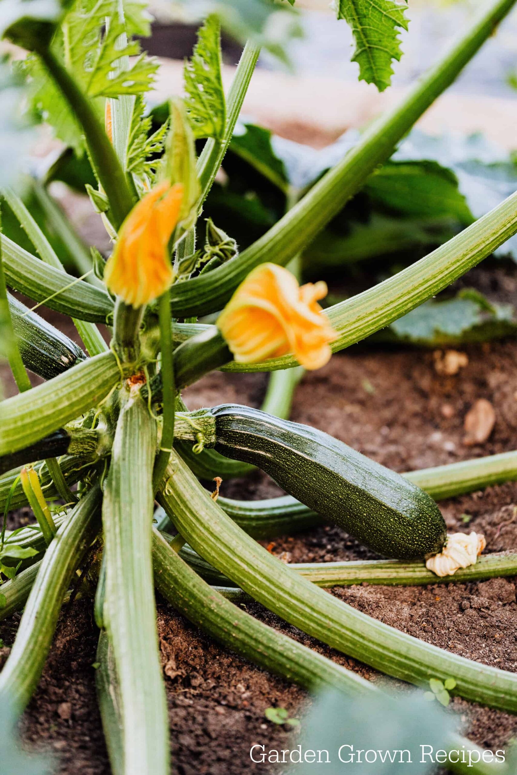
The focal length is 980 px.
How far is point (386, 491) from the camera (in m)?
0.742
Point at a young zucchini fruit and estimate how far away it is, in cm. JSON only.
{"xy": [334, 480], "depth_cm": 73.0}
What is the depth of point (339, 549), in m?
0.857
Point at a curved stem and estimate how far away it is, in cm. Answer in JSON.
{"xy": [244, 628], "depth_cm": 65.3}
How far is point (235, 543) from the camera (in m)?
0.663
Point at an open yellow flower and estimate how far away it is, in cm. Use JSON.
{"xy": [146, 247], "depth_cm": 54.0}
